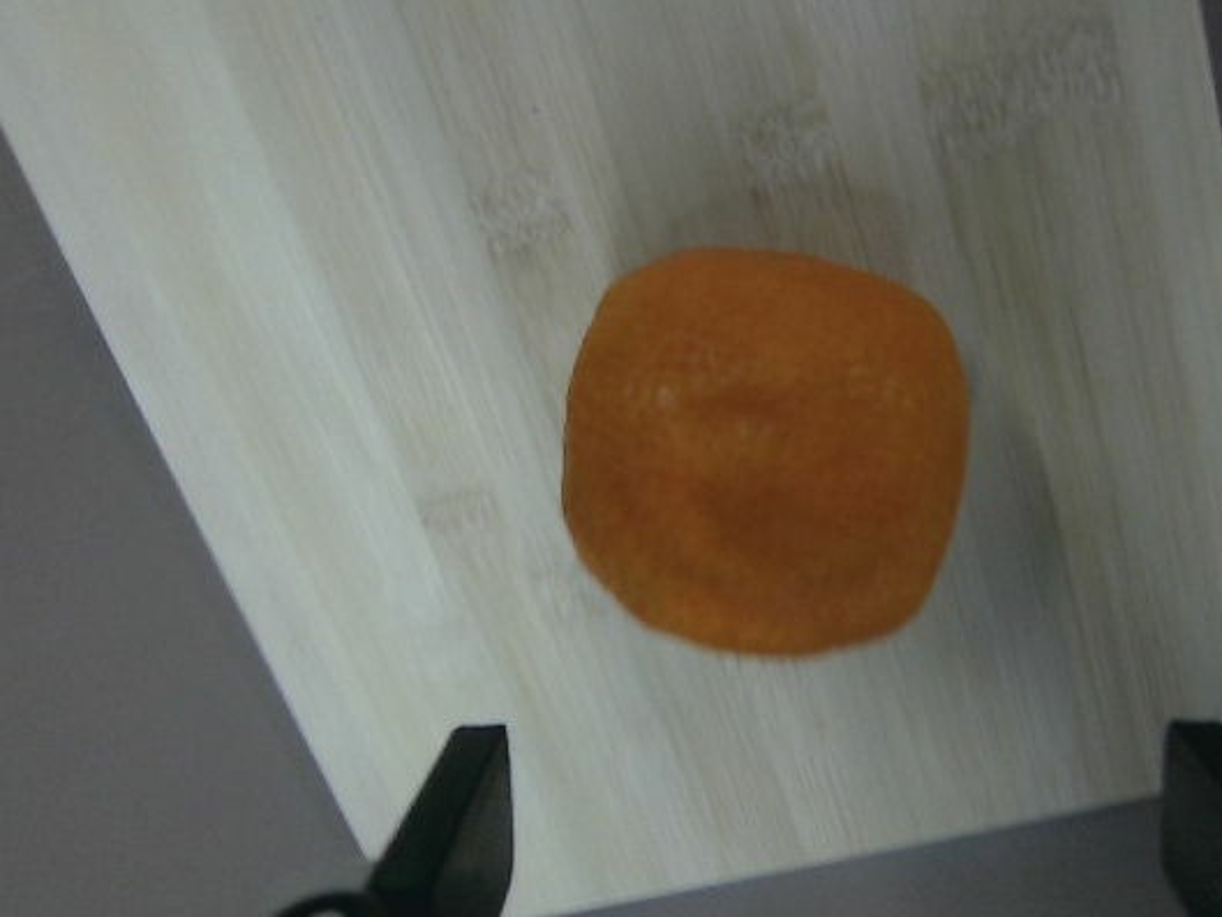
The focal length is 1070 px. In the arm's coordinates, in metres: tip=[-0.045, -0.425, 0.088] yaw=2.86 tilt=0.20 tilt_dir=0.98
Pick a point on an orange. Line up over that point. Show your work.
Orange: at (768, 414)
Spot straight below the gripper: (827, 665)
Error right in the picture ≈ -0.009 m
Error up in the picture ≈ 0.046 m
Picture right, in the arm's axes = (cos(yaw), sin(yaw)) = (cos(2.86), sin(2.86)) = (-0.961, 0.278)
Picture up, in the arm's axes = (-sin(yaw), cos(yaw)) = (-0.278, -0.961)
Move = error right × picture right + error up × picture up = -0.009 × (-0.961, 0.278) + 0.046 × (-0.278, -0.961) = (-0.004, -0.047) m
New position = tip + move = (-0.045, -0.425) + (-0.004, -0.047) = (-0.049, -0.472) m
Length of the move = √((-0.004)² + (-0.047)²) = 0.047 m
Lined up before moving (within 0.02 m)? 0.047 ≥ 0.02, so no
